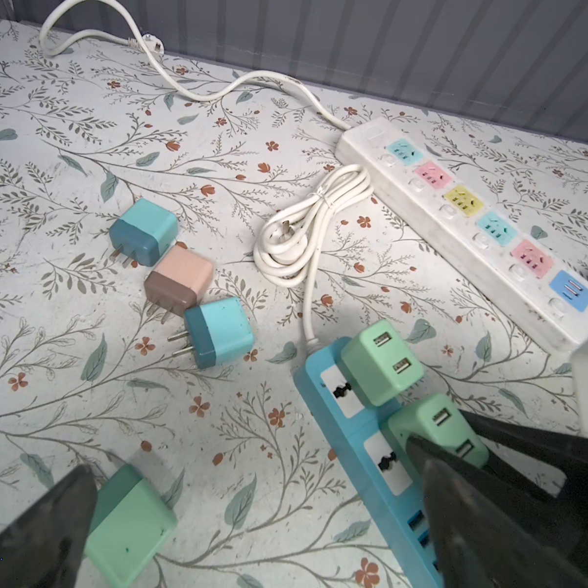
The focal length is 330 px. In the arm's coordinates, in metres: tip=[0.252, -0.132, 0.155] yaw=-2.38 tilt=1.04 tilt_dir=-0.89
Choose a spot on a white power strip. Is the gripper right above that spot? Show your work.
White power strip: pixel (534, 286)
Spot straight below the gripper: (224, 505)
Offset right in the picture ≈ 0.278 m
Offset up in the picture ≈ 0.162 m
Picture right, in the arm's axes = (cos(yaw), sin(yaw)) = (cos(-2.38), sin(-2.38)) = (-0.724, -0.690)
Picture up, in the arm's axes = (-sin(yaw), cos(yaw)) = (0.690, -0.724)
Move = offset right × picture right + offset up × picture up = 0.278 × (-0.724, -0.690) + 0.162 × (0.690, -0.724) = (-0.089, -0.309) m
Target = tip + move = (0.252, -0.132) + (-0.089, -0.309) = (0.163, -0.441) m
Distance to move = √((-0.089)² + (-0.309)²) = 0.322 m
Lined up (within 0.02 m)? 0.322 ≥ 0.02, so no
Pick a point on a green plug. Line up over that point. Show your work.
Green plug: pixel (432, 419)
Spot straight below the gripper: (224, 505)
Offset right in the picture ≈ 0.110 m
Offset up in the picture ≈ 0.036 m
Picture right, in the arm's axes = (cos(yaw), sin(yaw)) = (cos(-2.38), sin(-2.38)) = (-0.724, -0.690)
Picture up, in the arm's axes = (-sin(yaw), cos(yaw)) = (0.690, -0.724)
Move = offset right × picture right + offset up × picture up = 0.110 × (-0.724, -0.690) + 0.036 × (0.690, -0.724) = (-0.055, -0.102) m
Target = tip + move = (0.252, -0.132) + (-0.055, -0.102) = (0.197, -0.234) m
Distance to move = √((-0.055)² + (-0.102)²) = 0.116 m
Lined up before moving (within 0.02 m)? 0.116 ≥ 0.02, so no
